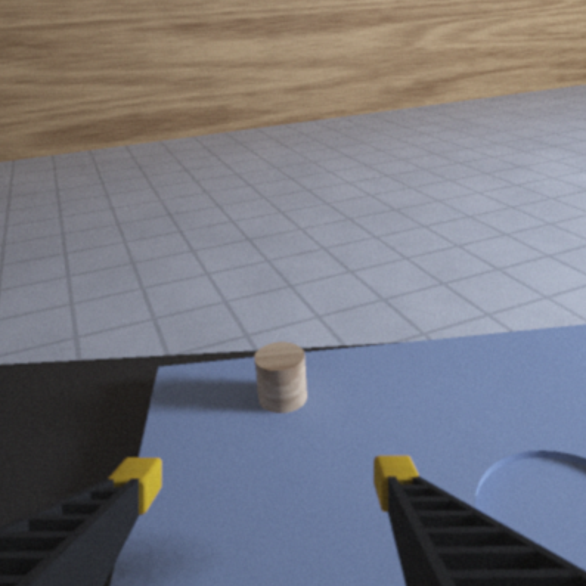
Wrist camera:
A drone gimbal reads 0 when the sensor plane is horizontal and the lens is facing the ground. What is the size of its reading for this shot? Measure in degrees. 62°
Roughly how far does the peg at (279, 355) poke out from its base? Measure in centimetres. 1.9 centimeters
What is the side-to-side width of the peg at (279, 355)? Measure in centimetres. 1.8 centimeters
